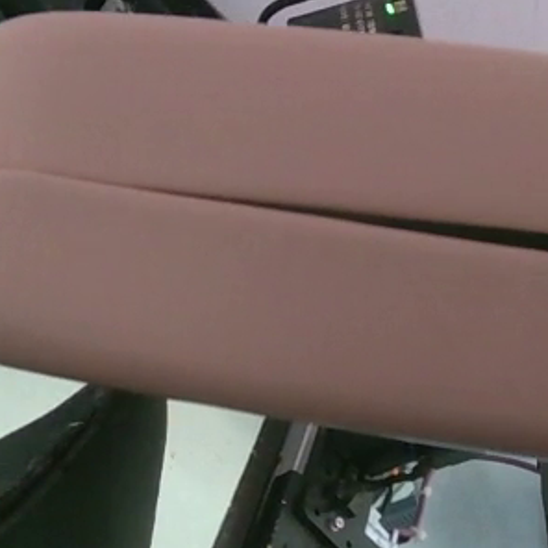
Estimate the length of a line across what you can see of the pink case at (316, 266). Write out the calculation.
Real size ≈ 3.7 cm
Edges: (295, 417), (349, 34)
Size in the image = sqrt((349 - 295)^2 + (417 - 34)^2) = 387 px
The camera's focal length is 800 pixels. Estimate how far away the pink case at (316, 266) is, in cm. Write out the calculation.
Depth = focal length * real size / size in the image = 800 * 3.7 / 387 = 7.6 cm
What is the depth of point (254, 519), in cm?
55.9
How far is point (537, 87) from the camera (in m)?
0.076
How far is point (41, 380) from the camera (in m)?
0.460
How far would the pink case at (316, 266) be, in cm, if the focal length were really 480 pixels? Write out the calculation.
Depth = focal length * real size / size in the image = 480 * 3.7 / 387 = 4.6 cm
